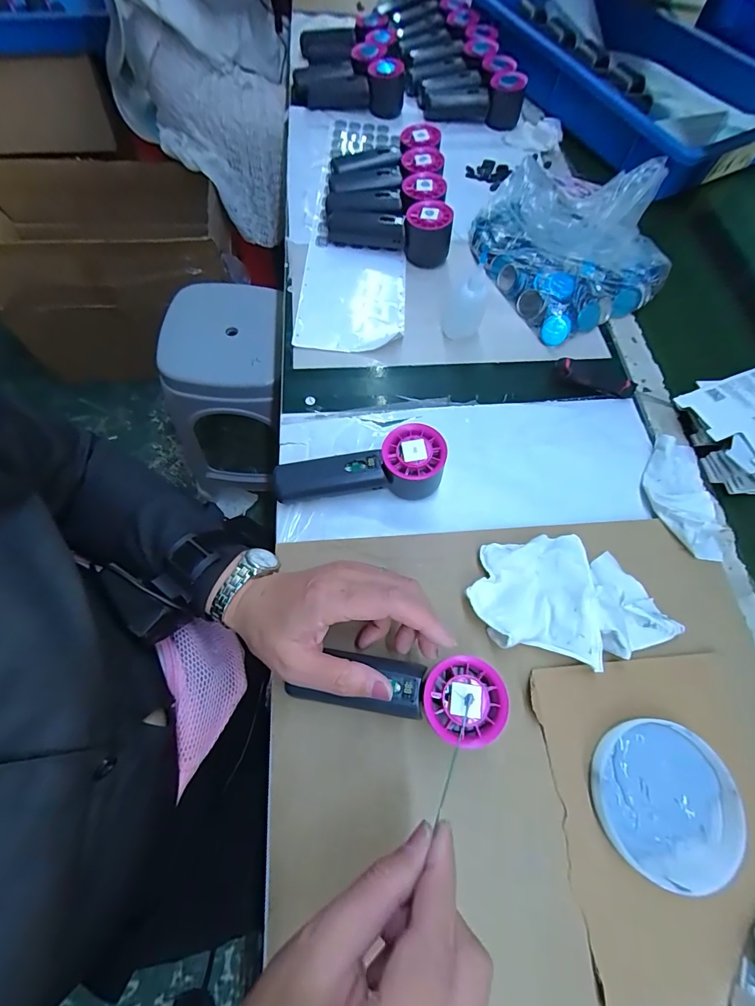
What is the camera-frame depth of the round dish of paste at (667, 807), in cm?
29.7
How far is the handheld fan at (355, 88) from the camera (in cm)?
66.6
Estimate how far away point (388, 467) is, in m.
0.352
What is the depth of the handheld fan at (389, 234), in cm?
52.2
